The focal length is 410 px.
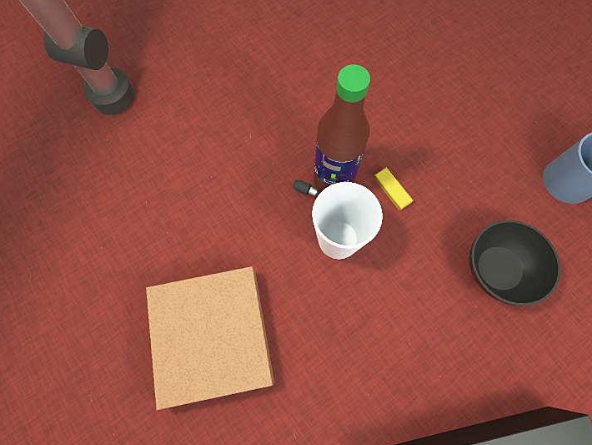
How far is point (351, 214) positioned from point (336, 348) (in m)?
0.174

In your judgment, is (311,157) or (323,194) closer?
(323,194)

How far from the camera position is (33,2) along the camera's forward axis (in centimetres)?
44.1

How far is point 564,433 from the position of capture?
1.420ft

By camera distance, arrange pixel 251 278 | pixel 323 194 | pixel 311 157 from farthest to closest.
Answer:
pixel 311 157
pixel 251 278
pixel 323 194

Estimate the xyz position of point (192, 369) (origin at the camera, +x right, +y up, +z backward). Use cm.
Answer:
(-12.2, -17.2, -48.3)

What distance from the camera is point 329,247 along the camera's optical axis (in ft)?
1.606

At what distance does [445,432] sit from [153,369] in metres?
0.355

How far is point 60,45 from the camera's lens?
50.8cm

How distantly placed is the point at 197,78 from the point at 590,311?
65.7 centimetres

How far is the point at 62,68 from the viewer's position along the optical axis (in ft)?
2.181

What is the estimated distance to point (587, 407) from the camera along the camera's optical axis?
509mm

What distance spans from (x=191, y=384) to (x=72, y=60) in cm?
43.4

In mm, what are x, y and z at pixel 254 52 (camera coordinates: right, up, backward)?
(-68, 281, -672)

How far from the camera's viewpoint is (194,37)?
68.2 centimetres

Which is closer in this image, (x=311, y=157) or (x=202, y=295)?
(x=202, y=295)

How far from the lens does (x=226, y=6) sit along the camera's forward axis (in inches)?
27.61
